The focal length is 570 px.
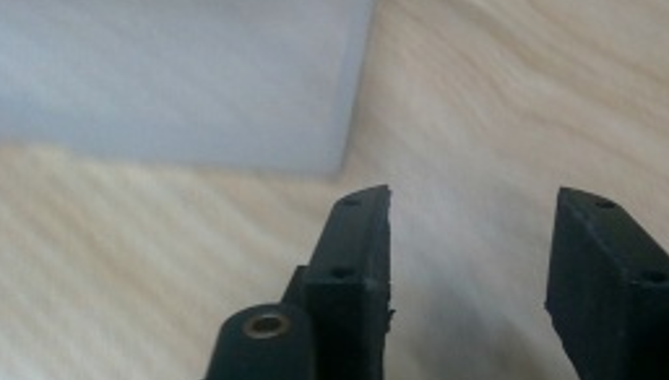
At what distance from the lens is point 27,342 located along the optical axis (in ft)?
0.442

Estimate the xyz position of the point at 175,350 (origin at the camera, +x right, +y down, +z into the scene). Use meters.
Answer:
(-0.034, 0.035, 0.129)

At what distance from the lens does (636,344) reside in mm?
68

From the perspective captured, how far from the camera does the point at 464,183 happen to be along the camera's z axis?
0.465 ft

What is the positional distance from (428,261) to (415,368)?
0.083 feet

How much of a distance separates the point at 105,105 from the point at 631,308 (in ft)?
0.481

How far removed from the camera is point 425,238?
135 millimetres

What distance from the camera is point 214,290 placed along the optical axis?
5.33 inches

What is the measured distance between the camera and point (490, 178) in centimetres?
14.2

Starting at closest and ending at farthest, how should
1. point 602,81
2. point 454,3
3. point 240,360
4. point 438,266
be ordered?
1. point 240,360
2. point 438,266
3. point 602,81
4. point 454,3

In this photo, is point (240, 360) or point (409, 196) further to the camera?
point (409, 196)

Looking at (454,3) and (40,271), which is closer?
(40,271)

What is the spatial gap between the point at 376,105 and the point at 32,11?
11.3 cm

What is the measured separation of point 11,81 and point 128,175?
51 mm

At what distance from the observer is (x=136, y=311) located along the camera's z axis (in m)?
0.135

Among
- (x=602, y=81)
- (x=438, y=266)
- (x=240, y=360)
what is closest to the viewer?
(x=240, y=360)

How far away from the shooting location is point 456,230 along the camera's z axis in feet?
0.444

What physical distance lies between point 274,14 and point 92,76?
0.180 feet

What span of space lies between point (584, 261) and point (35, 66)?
0.163 metres

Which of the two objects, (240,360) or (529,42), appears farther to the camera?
(529,42)

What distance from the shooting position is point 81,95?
170mm

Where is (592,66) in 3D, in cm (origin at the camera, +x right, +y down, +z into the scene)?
(7.4, -3.6, 15.6)

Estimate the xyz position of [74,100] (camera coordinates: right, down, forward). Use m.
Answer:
(-0.071, -0.025, 0.169)
